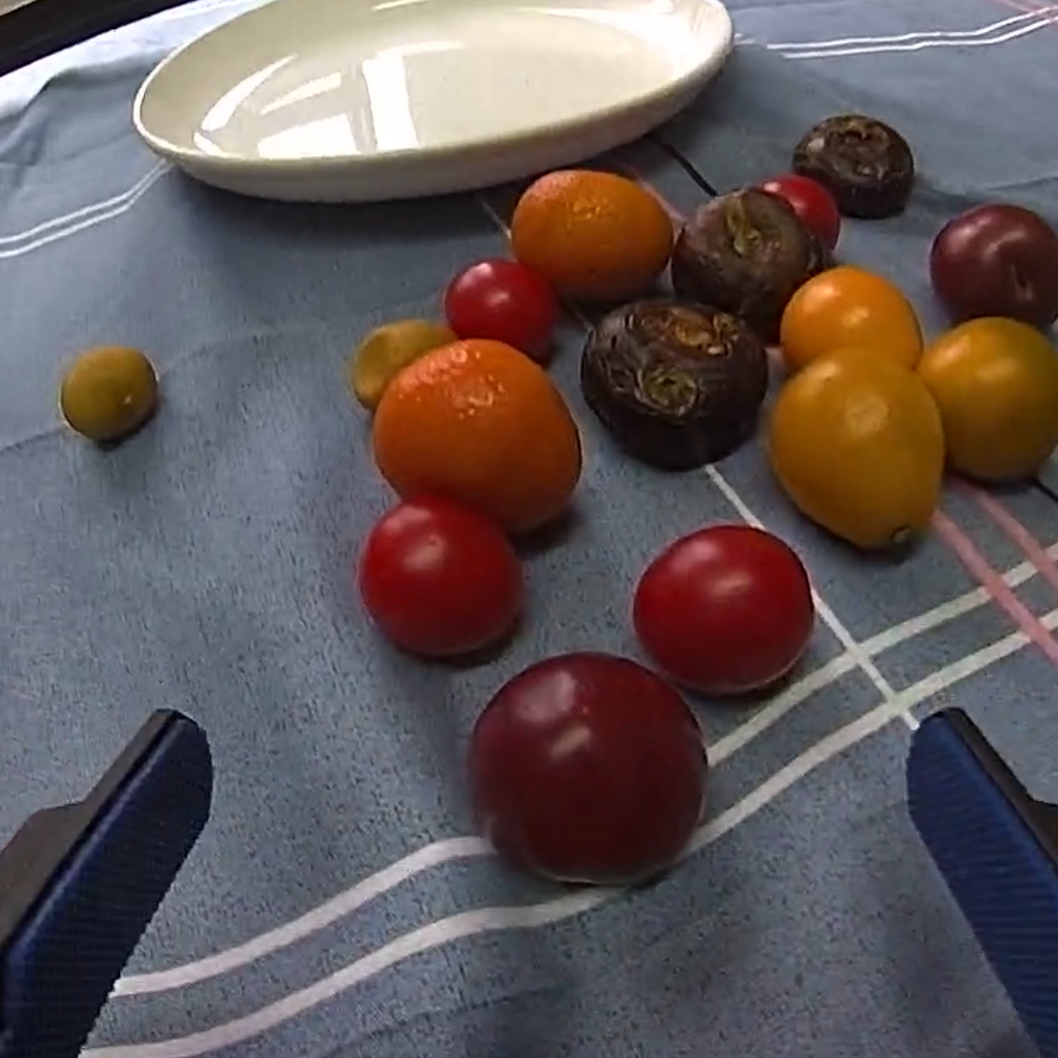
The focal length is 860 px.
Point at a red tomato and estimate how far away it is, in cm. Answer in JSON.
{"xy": [720, 612], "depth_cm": 14.3}
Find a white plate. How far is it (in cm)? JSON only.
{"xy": [433, 76], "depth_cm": 35.7}
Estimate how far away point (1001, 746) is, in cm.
13.8
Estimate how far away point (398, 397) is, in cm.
16.8
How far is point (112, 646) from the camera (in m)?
0.17
